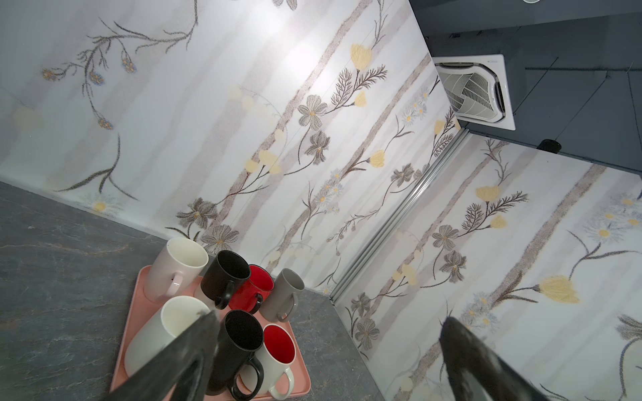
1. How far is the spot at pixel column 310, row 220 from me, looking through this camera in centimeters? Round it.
86
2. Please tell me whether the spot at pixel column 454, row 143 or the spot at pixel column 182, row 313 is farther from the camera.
spot at pixel column 454, row 143
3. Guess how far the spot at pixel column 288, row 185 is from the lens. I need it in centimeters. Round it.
76
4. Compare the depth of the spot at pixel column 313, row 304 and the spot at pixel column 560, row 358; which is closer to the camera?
spot at pixel column 560, row 358
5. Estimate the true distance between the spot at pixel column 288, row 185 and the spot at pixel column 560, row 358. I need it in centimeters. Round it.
86
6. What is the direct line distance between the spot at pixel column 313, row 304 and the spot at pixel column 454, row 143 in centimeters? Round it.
89
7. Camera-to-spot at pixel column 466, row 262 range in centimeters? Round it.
79
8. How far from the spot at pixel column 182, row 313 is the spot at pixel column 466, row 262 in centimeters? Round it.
84
